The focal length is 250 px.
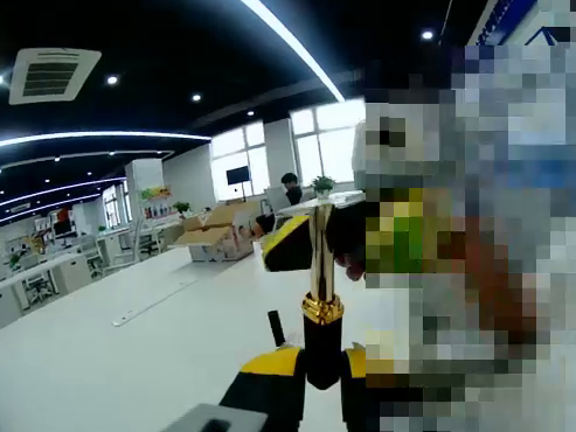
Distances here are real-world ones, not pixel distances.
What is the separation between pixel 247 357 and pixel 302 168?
509.2 cm

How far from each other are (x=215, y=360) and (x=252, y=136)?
5798 mm

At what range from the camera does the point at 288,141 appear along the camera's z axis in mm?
5300

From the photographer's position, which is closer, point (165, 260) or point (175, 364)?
point (175, 364)

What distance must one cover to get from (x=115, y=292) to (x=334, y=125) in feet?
16.074

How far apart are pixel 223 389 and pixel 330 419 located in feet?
0.461

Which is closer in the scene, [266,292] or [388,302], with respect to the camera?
[388,302]

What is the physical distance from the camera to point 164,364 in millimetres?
301

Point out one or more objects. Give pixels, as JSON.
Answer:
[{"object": "lipstick", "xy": [320, 287]}, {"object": "wide white table", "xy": [82, 367]}]

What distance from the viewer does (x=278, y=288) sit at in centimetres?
55.0

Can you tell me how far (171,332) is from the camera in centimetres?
40.7

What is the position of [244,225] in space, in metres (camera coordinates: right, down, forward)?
(-0.160, 0.036, 0.904)

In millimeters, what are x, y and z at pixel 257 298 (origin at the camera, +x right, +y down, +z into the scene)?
(-70, 179, 519)

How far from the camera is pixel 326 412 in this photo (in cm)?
19.0

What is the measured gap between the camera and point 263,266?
0.741 meters

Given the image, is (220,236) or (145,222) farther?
(145,222)

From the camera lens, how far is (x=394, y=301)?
1.187 feet

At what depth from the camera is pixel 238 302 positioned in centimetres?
50.9
